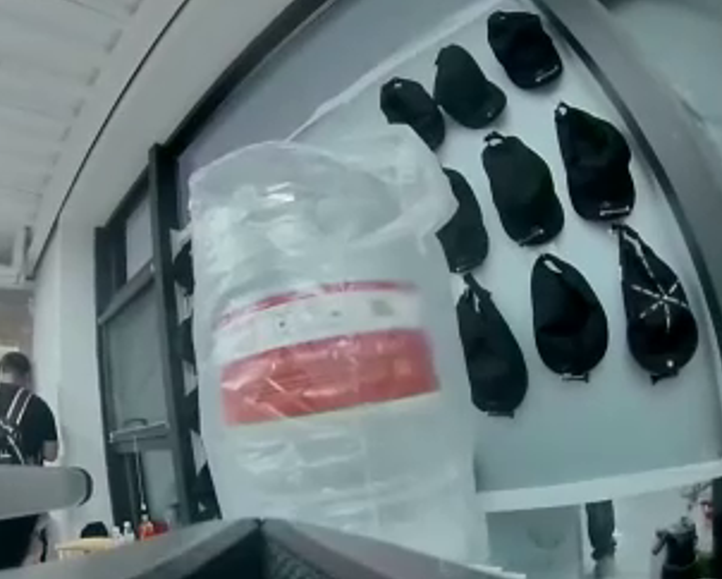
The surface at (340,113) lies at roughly 1131 mm from the camera.
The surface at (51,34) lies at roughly 1121 mm from the camera.
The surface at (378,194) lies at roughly 296 mm from the camera.
